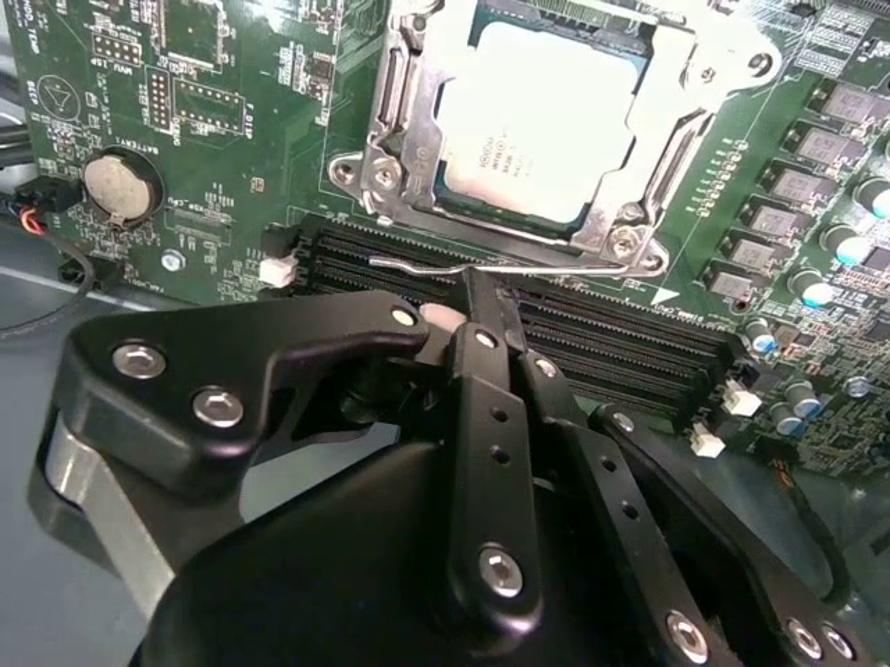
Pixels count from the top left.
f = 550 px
What's the minimum gripper opening that fits around the cpu? Tell me briefly.
Edge to edge, the cpu spans 4.9 centimeters.
Which one is closer to the lens, the round coin battery or the cpu, in this image? Answer in a sentence.
Of the round coin battery and the cpu, the lower depth value goes to the cpu.
